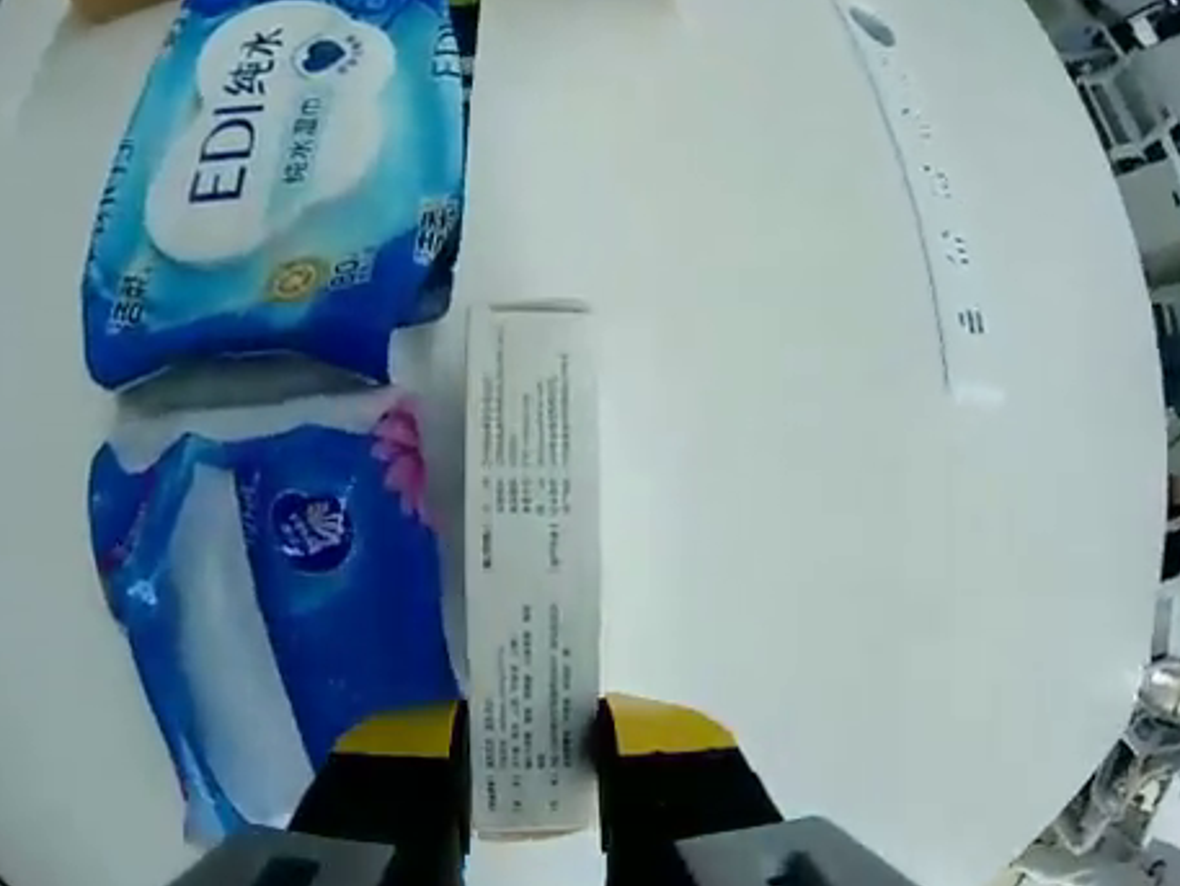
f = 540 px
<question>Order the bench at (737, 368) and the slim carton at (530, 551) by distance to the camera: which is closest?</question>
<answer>The slim carton sits closer.</answer>
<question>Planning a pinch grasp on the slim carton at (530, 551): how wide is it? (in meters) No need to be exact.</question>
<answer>I'd put it at 0.03 meters.</answer>
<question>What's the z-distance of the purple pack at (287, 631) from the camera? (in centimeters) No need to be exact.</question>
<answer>The camera is 10 centimeters from the purple pack at (287, 631).</answer>
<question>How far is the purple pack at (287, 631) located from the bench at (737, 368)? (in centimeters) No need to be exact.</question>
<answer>I get 17 centimeters.</answer>
